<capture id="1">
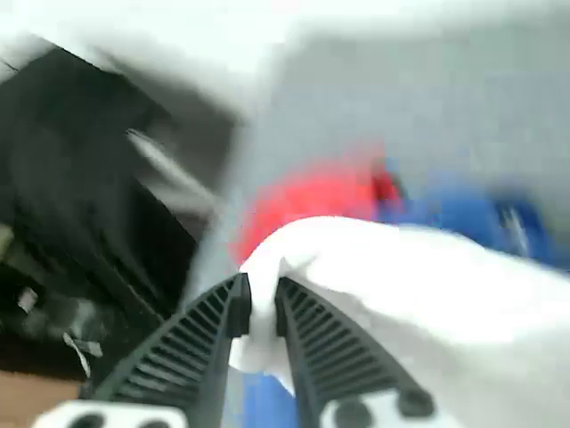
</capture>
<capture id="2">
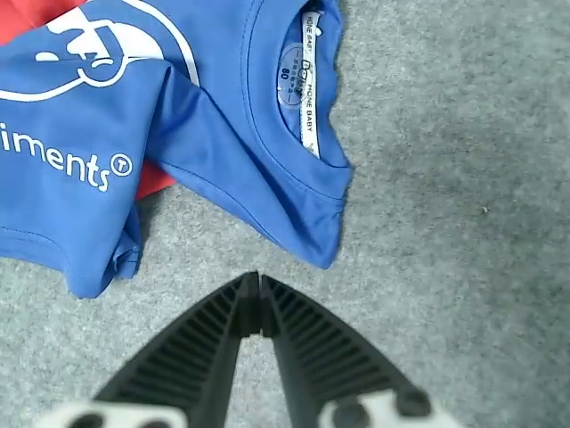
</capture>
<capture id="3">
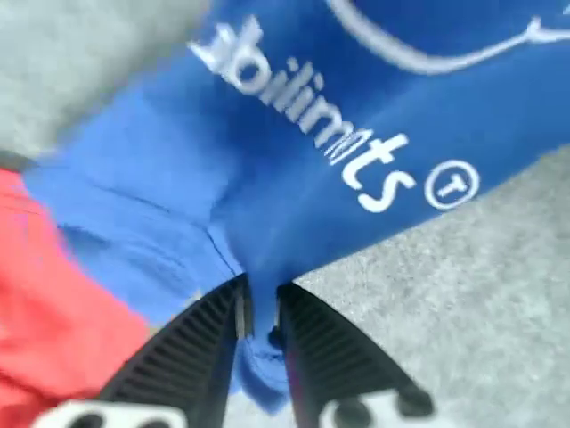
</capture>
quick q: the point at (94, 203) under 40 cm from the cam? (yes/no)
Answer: Yes.
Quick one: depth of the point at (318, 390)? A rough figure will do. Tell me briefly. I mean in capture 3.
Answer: About 8 cm from the camera.
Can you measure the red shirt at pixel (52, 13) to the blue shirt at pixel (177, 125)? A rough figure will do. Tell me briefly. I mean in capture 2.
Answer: Somewhere around 9 cm.
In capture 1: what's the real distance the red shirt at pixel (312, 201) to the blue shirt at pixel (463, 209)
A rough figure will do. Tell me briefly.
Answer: 13 cm or so.
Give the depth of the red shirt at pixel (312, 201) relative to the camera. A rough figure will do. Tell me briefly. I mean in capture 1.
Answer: 37 cm from the camera.
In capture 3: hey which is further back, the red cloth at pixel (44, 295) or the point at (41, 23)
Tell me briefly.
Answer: I think the red cloth at pixel (44, 295).
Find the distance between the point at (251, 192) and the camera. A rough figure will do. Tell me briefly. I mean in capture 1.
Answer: The point at (251, 192) sits about 47 cm away.
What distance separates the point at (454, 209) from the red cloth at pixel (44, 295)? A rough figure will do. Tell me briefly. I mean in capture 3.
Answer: That's roughly 19 cm.
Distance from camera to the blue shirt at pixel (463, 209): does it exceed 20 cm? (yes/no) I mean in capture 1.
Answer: Yes.
